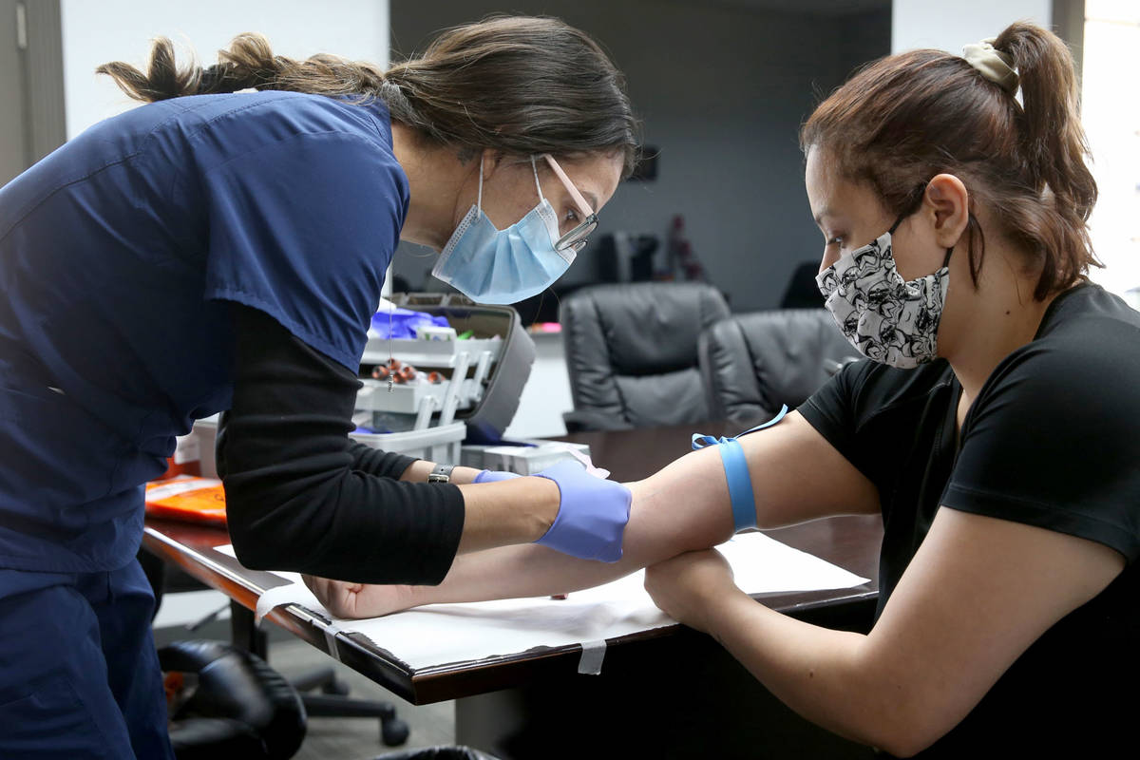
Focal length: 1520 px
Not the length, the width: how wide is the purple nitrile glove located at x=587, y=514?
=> 0.09 metres
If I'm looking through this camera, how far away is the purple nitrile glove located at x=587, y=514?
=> 1.25 metres
